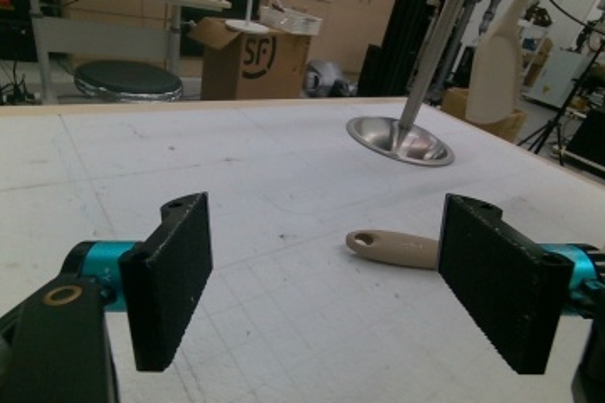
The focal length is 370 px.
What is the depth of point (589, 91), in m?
3.556
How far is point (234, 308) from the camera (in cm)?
20.8
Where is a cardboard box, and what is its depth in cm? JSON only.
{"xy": [254, 62], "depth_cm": 178.4}
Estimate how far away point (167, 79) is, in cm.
119.6
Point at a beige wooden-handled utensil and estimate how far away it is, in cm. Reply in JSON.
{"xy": [395, 247], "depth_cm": 26.4}
